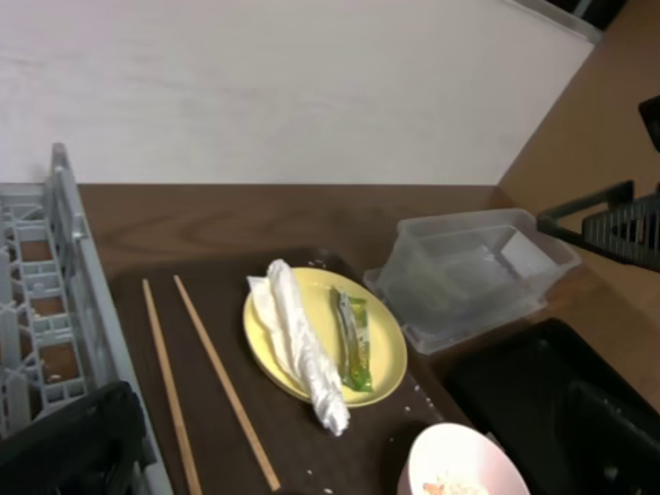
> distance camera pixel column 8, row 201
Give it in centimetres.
44.8 cm.
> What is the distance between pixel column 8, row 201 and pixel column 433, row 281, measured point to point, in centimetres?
45.0 cm.
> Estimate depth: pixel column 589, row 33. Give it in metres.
0.868 m.
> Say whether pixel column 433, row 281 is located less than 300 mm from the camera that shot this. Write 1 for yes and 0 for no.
0
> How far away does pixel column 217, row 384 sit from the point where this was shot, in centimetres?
40.5 cm.
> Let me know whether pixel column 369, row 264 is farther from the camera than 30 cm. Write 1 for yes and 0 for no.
1
